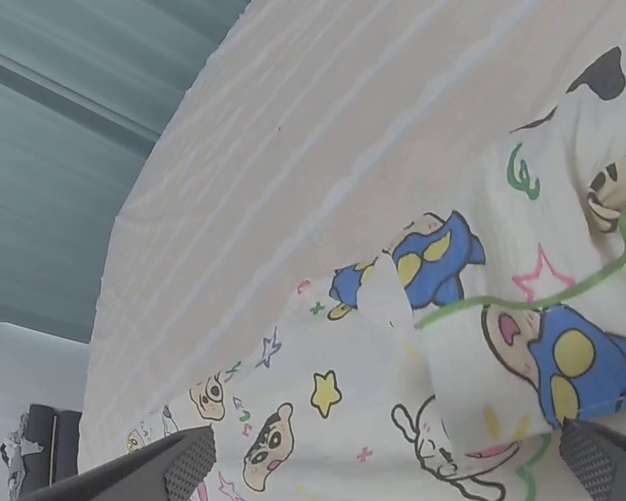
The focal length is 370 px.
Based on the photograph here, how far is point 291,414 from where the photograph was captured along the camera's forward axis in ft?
0.614

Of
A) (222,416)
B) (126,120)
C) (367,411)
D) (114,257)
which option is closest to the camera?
(367,411)

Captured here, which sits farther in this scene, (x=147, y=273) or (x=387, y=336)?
(x=147, y=273)

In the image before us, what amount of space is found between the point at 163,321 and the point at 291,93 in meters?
0.298

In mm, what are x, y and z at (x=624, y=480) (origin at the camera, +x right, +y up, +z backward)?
(61, -48, -50)

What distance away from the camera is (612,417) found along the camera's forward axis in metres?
0.074

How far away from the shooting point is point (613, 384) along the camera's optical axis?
74 mm

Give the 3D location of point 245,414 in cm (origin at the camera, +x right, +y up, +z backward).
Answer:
(-4.4, -10.1, -21.9)

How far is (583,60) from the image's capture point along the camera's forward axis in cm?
11.9

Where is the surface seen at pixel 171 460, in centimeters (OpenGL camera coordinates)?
(-3.4, -4.8, -7.8)

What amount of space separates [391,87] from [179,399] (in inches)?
11.53

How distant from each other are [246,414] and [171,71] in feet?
4.439

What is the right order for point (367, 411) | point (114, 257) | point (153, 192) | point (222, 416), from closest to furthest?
point (367, 411) → point (222, 416) → point (153, 192) → point (114, 257)

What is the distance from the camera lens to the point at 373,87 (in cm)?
24.0

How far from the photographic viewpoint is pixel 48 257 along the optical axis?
5.497ft

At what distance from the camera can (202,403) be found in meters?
0.265

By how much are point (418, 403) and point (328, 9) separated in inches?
16.33

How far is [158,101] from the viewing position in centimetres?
130.9

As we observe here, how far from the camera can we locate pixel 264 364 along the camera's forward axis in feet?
0.724

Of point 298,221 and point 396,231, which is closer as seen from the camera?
point 396,231

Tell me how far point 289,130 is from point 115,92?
1.263 meters

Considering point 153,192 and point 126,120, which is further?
point 126,120

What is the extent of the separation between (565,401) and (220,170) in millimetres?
429
